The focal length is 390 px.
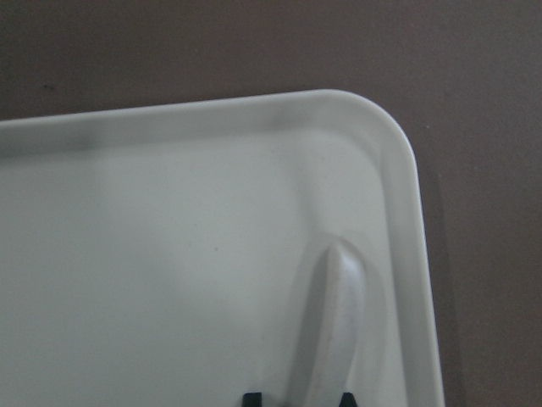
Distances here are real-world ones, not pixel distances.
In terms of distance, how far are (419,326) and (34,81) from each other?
19.9 cm

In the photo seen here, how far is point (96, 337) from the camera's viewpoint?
16.3 centimetres

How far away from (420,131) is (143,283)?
13.9 cm

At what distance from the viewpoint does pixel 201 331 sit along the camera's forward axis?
0.542 feet

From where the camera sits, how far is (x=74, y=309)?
0.538 feet

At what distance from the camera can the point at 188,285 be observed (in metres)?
0.167

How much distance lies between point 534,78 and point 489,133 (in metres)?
0.035

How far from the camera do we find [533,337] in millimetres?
175

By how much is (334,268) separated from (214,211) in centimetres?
5.6

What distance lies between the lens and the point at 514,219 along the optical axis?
0.178 m

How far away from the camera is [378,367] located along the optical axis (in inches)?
6.63

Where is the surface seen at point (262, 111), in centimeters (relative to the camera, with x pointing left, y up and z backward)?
(0.4, 4.1, -17.1)

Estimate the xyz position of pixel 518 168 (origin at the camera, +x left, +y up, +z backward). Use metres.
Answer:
(-0.113, 0.017, -0.180)

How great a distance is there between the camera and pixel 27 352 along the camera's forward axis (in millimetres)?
162

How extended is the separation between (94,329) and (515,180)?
0.643ft

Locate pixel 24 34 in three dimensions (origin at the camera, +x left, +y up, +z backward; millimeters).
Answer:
(109, 76, -173)

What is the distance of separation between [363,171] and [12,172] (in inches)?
5.93

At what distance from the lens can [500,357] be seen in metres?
0.174
